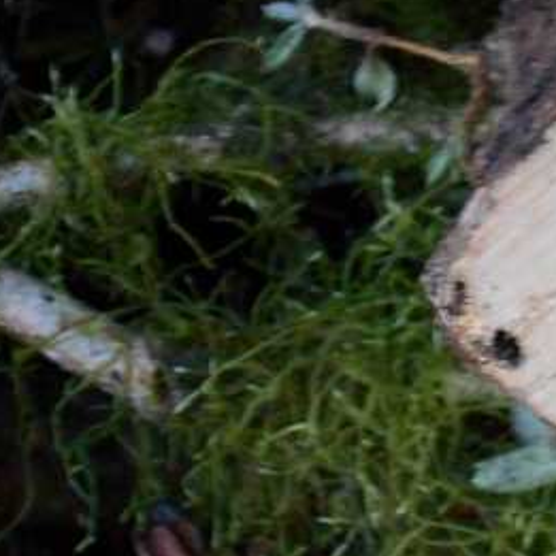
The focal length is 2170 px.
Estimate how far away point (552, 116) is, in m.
0.420
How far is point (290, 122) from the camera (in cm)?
55.0
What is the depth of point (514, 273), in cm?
42.6
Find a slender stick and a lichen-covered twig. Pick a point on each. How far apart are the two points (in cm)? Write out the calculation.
Slender stick: pixel (390, 41), depth ≈ 49.1 cm
Lichen-covered twig: pixel (184, 148), depth ≈ 53.8 cm
Difference across the image ≈ 6.0 cm
Depth difference = 53.8 - 49.1 = 4.7 cm
Distance = √(difference across the image² + depth difference²) = √(6.0² + 4.7²) = 7.6 cm
